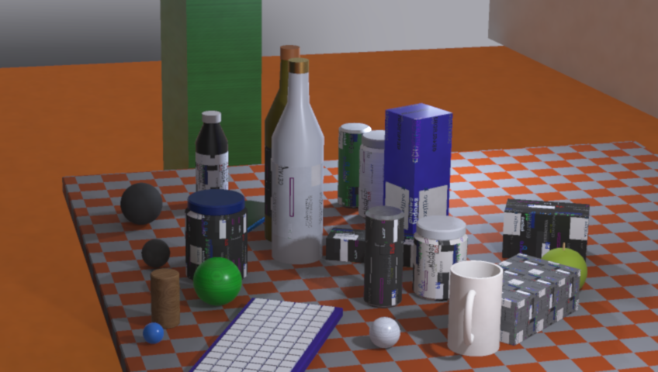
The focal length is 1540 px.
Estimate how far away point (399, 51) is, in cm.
694.1
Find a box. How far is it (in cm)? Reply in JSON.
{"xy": [417, 162], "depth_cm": 228.7}
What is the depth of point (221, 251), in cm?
217.6
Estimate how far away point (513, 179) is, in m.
2.711
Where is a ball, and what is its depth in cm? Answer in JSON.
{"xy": [153, 333], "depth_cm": 198.3}
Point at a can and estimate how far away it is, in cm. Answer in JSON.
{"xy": [349, 163], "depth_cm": 251.6}
